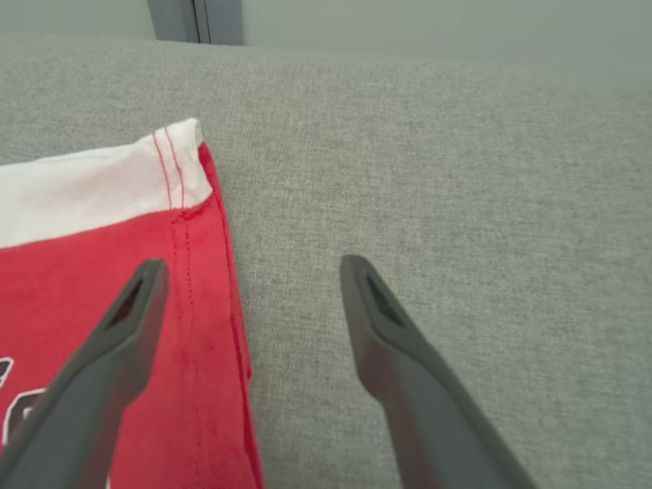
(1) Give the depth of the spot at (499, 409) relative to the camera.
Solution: 6.0 inches
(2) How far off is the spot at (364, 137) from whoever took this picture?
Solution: 8.0 inches
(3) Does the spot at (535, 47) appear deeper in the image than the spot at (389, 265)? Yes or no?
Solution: yes
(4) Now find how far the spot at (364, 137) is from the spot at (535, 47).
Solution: 15.9 inches
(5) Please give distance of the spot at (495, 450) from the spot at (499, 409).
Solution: 3.7 inches
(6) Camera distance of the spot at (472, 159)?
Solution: 8.1 inches
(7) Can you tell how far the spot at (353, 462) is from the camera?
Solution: 5.3 inches
